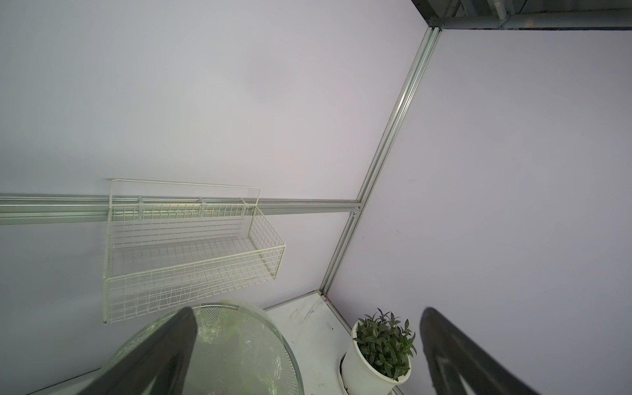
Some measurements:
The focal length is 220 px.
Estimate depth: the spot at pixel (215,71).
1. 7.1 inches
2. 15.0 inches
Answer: 2
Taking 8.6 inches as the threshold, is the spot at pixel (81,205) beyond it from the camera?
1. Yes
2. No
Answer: 1
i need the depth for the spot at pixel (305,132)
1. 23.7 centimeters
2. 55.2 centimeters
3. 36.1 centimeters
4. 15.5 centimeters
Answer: 2
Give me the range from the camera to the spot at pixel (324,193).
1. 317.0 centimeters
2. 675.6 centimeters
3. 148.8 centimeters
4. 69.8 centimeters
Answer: 4
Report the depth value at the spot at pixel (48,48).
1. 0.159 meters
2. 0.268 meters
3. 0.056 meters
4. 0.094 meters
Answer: 2
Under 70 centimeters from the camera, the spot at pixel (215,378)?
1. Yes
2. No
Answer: 1
